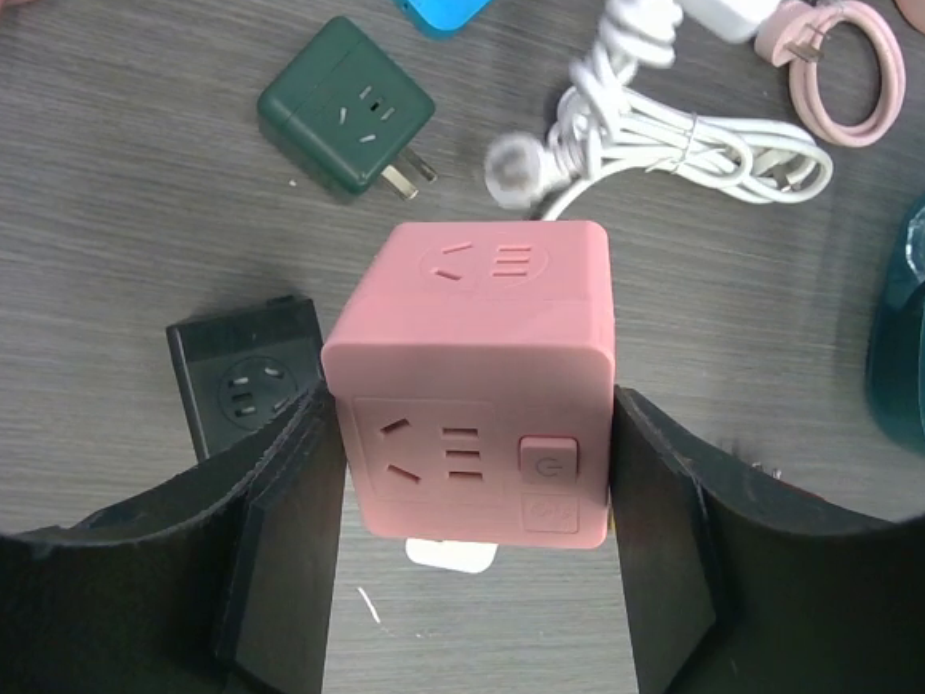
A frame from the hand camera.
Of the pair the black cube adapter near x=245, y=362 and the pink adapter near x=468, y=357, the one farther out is the black cube adapter.
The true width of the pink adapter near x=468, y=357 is 2.3 in.
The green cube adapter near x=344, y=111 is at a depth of 10.4 in.
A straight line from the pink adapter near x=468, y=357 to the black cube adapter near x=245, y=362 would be 6.6 in long.
